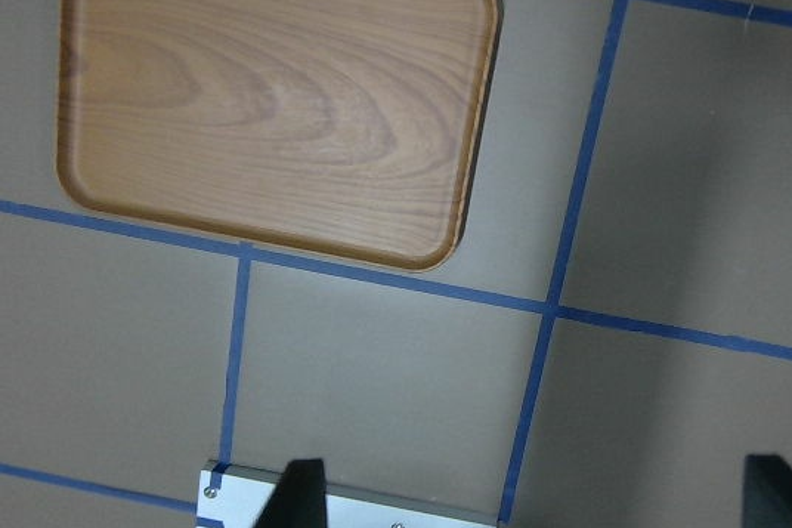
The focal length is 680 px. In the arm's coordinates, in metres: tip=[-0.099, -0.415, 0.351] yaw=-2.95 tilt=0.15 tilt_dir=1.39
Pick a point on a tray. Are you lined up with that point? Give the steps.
Tray: at (274, 88)
Spot straight below the gripper: (519, 188)
Error right in the picture ≈ -0.178 m
Error up in the picture ≈ 0.073 m
Picture right, in the arm's axes = (cos(yaw), sin(yaw)) = (cos(-2.95), sin(-2.95)) = (-0.982, -0.190)
Picture up, in the arm's axes = (-sin(yaw), cos(yaw)) = (0.190, -0.982)
Move = error right × picture right + error up × picture up = -0.178 × (-0.982, -0.190) + 0.073 × (0.190, -0.982) = (0.189, -0.038) m
New position = tip + move = (-0.099, -0.415) + (0.189, -0.038) = (0.090, -0.453) m
Distance to move = √(0.189² + (-0.038)²) = 0.193 m
Lined up (within 0.02 m)? 0.193 ≥ 0.02, so no
